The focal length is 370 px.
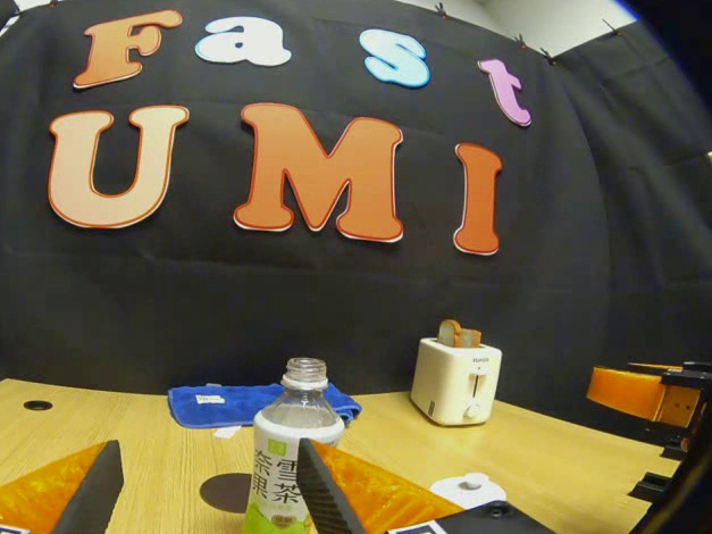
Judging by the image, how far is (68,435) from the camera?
1.137 feet

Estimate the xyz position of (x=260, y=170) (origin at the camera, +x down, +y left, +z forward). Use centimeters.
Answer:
(-21.9, 17.8, 68.6)

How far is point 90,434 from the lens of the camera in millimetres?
373

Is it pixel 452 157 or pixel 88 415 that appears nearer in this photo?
pixel 88 415

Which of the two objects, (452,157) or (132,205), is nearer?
(132,205)

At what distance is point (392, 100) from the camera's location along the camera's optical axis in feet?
2.676

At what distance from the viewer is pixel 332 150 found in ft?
2.488

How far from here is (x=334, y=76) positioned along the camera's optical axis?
0.769 metres

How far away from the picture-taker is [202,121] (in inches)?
25.77

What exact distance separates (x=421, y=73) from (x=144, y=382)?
1.117 metres

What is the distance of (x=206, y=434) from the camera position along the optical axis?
0.486 metres

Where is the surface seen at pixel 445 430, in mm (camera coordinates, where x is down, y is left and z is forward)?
(338, -204, 635)

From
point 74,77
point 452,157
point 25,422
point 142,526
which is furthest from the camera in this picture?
point 452,157

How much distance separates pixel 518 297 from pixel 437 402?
493 mm

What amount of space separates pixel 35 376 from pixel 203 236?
1.700 ft

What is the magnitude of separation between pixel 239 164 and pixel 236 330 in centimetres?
38.4

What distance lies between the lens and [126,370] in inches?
23.57

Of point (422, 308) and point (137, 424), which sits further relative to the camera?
point (422, 308)

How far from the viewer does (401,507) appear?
89 mm

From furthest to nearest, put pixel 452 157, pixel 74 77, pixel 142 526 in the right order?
pixel 452 157
pixel 74 77
pixel 142 526

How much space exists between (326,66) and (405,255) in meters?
0.532

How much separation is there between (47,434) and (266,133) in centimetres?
74.2

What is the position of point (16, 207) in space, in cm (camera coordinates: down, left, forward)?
(-16.3, 67.3, 49.4)
